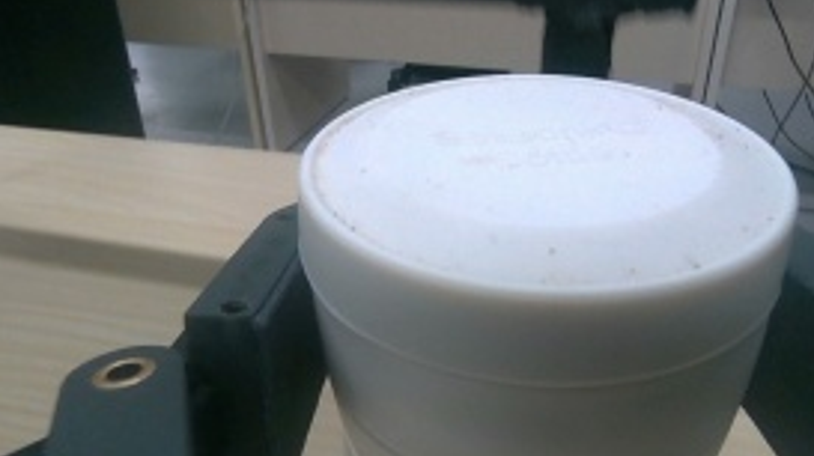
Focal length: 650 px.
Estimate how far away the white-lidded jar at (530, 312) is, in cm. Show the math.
True size ≈ 4.6 cm
Opposite edges: (320, 312), (767, 312)
Size in the image = 767 − 320 = 447 px
Depth = focal length × true size ÷ size in the image = 650 × 4.6 ÷ 447 = 6.7 cm
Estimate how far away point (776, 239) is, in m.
0.062
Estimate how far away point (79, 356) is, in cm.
34.3
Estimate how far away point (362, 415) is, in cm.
7.3
